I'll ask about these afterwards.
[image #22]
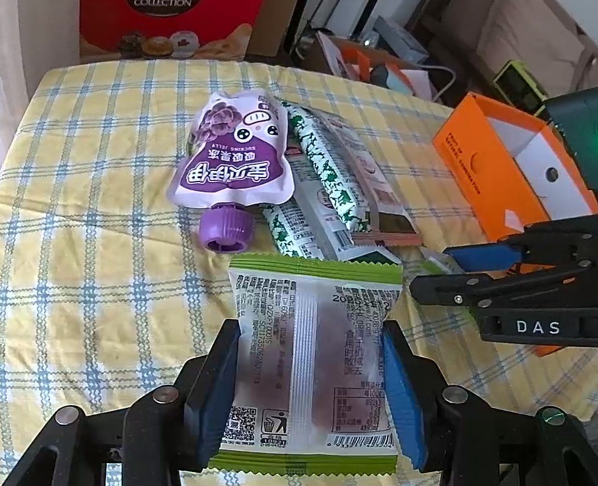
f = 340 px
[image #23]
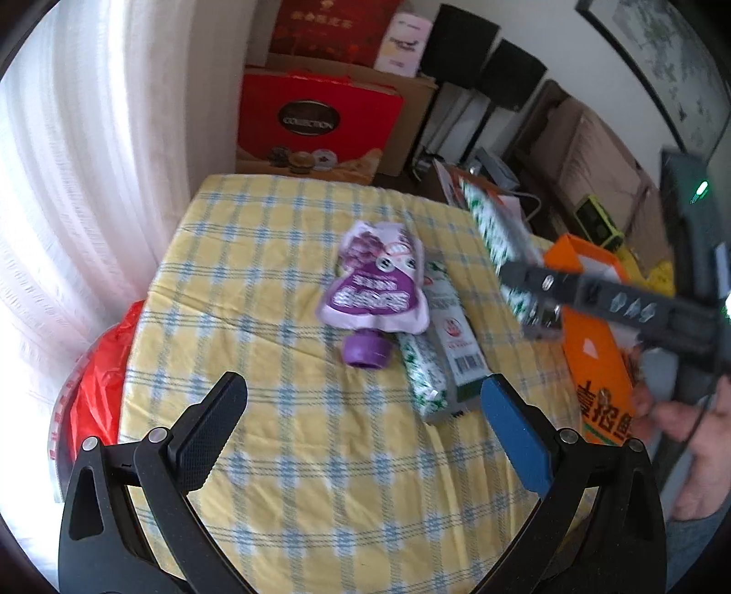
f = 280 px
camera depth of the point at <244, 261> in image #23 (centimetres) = 21
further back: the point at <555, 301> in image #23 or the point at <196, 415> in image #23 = point at <555, 301> in image #23
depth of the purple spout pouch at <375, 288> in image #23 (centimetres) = 20
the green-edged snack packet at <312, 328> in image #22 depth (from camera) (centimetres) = 11
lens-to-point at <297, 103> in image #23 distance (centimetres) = 41
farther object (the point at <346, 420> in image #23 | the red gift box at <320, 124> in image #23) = red gift box at <320, 124> in image #23
